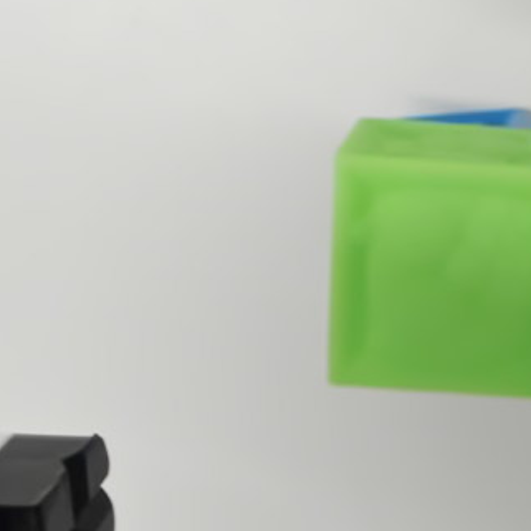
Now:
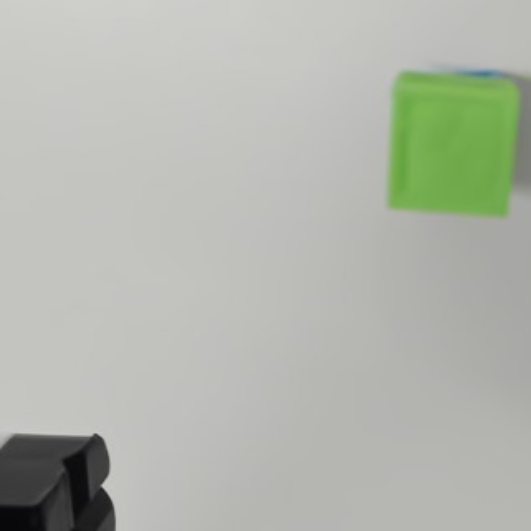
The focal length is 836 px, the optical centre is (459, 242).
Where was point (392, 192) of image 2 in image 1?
[337, 365]
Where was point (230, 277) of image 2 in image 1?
[99, 441]
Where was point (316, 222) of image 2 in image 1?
[232, 354]
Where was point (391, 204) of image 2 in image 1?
[337, 382]
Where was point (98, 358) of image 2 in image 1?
out of view
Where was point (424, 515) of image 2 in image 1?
out of view
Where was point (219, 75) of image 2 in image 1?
[60, 125]
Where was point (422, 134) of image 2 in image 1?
[393, 254]
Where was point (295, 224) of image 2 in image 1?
[198, 358]
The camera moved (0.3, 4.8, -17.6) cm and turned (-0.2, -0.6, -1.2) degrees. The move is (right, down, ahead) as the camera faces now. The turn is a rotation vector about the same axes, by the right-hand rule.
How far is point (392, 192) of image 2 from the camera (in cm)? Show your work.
Same point in image 1: (337, 365)
Lens distortion: small
Without the rotation = (337, 365) rotated by (0.2, 0.6, 1.2) degrees = (343, 359)
Disparity in y = 359 - 192 = 167 px
Pixels from centre = 359 - 242 = 117 px
Depth = (focal length * move down - pixels from centre * move ahead) / disparity = (836 * 4.8 - 117 * (-17.6)) / 167 = (4012.8 - (-2059.2)) / 167 = 6072 / 167 = 36.4 cm
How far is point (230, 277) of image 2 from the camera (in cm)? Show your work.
Same point in image 1: (99, 441)
Lens distortion: small
Without the rotation = (99, 441) rotated by (0.2, 0.6, 1.2) degrees = (106, 430)
Disparity in y = 430 - 277 = 153 px
Pixels from centre = 430 - 242 = 188 px
Depth = (focal length * move down - pixels from centre * move ahead) / disparity = (836 * 4.8 - 188 * (-17.6)) / 153 = (4012.8 - (-3308.8)) / 153 = 7321.6 / 153 = 47.9 cm
